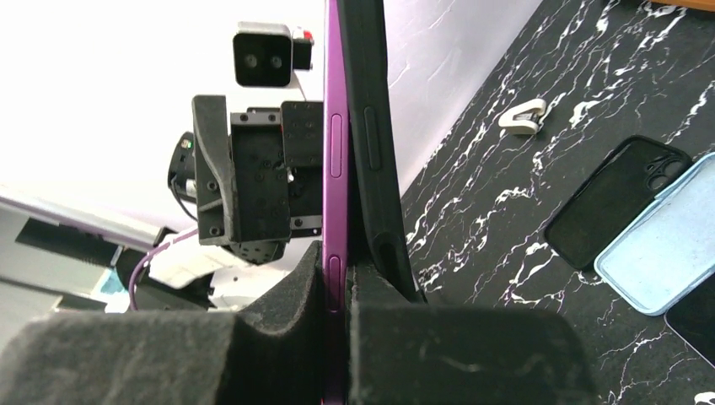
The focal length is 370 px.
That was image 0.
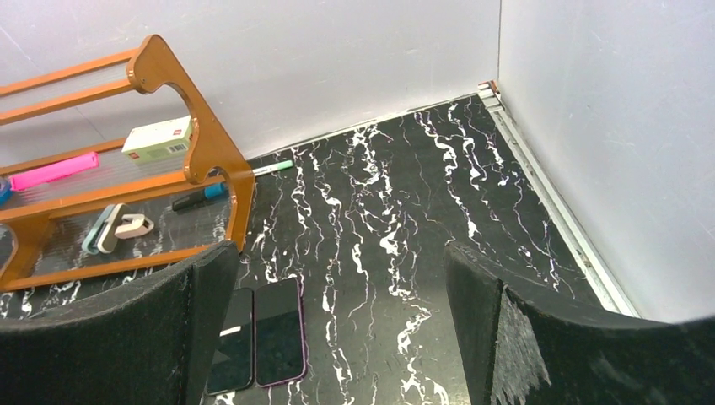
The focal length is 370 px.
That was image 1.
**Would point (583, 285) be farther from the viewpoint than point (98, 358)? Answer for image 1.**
Yes

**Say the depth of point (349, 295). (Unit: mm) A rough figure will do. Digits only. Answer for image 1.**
527

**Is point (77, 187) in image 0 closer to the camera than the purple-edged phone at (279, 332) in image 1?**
No

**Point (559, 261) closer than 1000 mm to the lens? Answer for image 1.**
Yes

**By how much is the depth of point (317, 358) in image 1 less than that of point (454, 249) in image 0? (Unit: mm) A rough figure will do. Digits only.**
107

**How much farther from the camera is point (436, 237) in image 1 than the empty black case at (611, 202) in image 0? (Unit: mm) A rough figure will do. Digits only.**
157

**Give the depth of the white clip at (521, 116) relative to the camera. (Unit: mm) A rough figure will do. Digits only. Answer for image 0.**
543

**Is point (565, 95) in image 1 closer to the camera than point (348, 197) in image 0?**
No

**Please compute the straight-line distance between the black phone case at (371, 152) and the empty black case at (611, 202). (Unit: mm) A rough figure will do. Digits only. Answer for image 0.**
395

